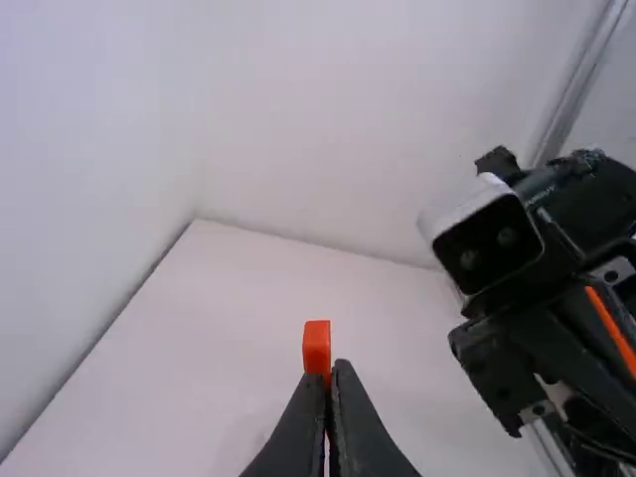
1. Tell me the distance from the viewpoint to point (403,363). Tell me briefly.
The camera is separated from point (403,363) by 0.679 m.
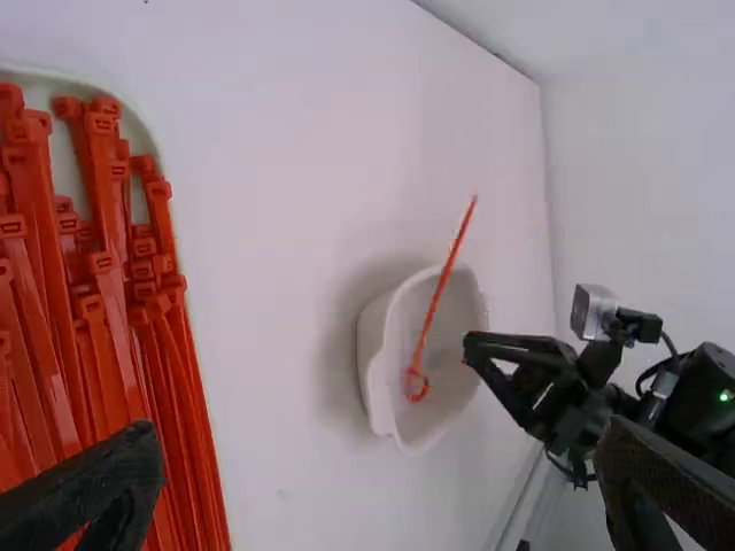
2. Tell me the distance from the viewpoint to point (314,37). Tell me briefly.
The camera is separated from point (314,37) by 0.327 m.
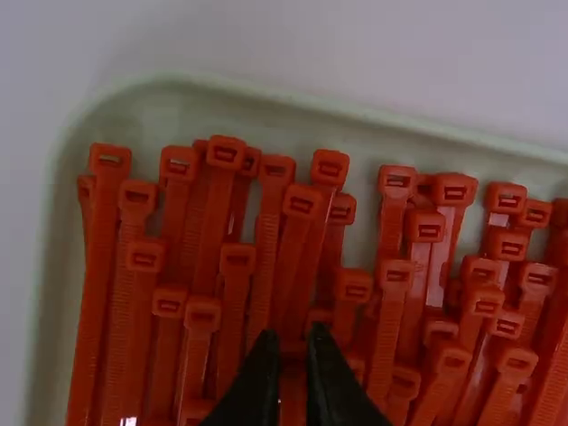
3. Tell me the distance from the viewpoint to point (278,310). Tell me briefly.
The camera is separated from point (278,310) by 0.099 m.
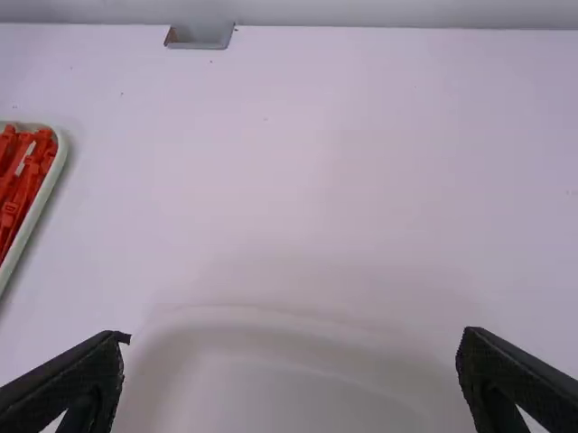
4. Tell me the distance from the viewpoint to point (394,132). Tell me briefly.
The camera is separated from point (394,132) by 0.262 m.
